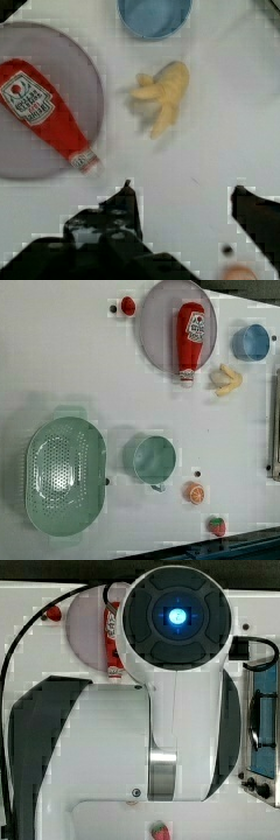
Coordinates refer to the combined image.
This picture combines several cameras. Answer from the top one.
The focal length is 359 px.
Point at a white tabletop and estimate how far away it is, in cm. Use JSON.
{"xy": [214, 146], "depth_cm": 55.8}
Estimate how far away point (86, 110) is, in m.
0.55
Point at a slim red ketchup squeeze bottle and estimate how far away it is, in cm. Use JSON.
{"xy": [41, 113], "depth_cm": 51.4}
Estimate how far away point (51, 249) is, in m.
0.10
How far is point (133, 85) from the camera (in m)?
0.56
